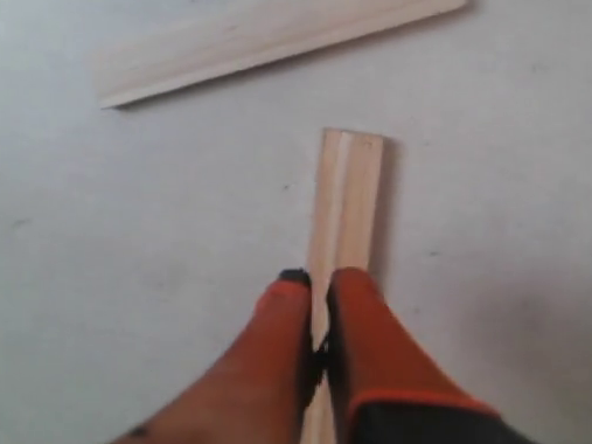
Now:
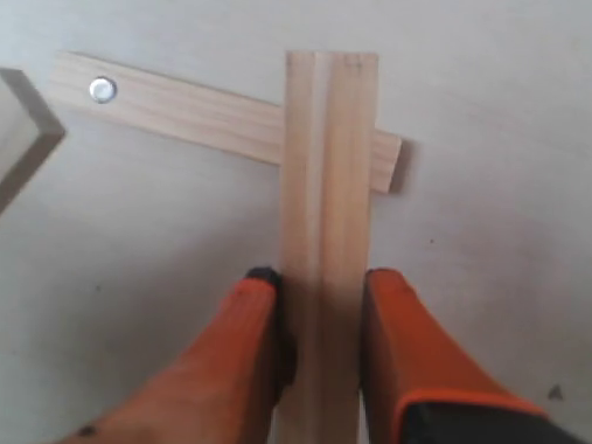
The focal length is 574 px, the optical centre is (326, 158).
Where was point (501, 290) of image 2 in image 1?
out of view
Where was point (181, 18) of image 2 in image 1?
out of view
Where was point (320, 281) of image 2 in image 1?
moved
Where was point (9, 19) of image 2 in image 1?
out of view
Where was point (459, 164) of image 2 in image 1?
out of view
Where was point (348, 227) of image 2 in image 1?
moved
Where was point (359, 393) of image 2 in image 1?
on the gripper
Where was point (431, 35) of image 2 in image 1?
out of view
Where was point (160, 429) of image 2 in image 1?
on the gripper
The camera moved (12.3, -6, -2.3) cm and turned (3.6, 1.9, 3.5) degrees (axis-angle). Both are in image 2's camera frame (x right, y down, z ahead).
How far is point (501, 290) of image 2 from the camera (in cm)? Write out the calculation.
Same point in image 1: out of view, so can't triangulate
Estimated depth ~ 17.8 cm
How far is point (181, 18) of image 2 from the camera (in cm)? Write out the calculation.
Same point in image 1: out of view, so can't triangulate
Estimated depth ~ 17.7 cm
